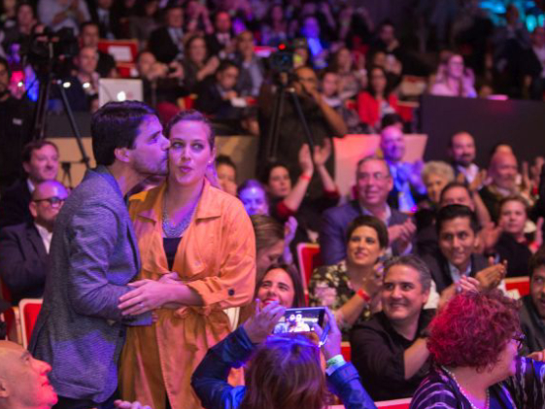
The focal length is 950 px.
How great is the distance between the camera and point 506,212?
5.36 meters

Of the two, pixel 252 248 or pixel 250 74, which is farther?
pixel 250 74

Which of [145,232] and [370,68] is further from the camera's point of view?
[370,68]

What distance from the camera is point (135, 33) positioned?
30.0ft

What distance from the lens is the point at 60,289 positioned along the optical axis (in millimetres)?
2599

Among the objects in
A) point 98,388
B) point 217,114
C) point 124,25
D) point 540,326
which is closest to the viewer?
point 98,388

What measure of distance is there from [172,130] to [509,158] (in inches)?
151

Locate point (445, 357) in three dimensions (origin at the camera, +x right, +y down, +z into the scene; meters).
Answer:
(0.48, 0.43, 2.64)

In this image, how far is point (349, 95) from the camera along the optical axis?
8.42 meters

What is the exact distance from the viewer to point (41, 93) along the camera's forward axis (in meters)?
5.31

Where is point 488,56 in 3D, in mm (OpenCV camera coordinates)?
(2462, -1686, 10802)

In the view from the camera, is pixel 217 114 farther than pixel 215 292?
Yes

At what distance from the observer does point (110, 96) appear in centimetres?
592

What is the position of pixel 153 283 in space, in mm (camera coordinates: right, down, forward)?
(-330, 219, 2645)

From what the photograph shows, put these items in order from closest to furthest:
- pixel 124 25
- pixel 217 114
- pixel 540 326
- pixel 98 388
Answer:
pixel 98 388 < pixel 540 326 < pixel 217 114 < pixel 124 25

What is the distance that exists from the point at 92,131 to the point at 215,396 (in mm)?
840

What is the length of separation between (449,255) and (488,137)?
3177 millimetres

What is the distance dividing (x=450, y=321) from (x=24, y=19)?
6.13m

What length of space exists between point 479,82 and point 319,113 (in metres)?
4.04

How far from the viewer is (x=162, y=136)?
2765 mm

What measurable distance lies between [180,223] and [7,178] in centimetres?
329

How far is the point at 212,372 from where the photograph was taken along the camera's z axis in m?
2.52

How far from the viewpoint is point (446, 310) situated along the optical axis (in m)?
2.68
